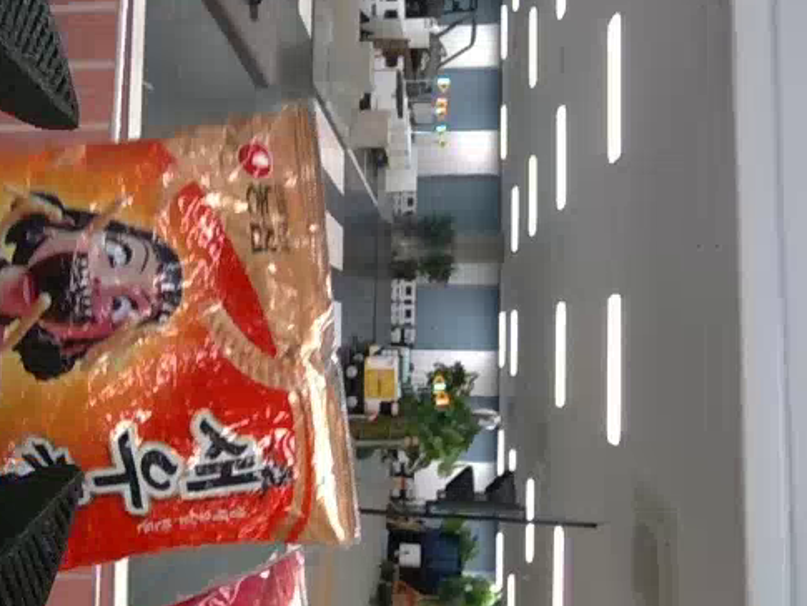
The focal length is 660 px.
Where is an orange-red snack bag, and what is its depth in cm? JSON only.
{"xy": [110, 310], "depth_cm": 21.7}
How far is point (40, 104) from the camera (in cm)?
14.8
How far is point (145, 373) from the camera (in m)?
0.219
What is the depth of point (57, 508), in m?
0.138
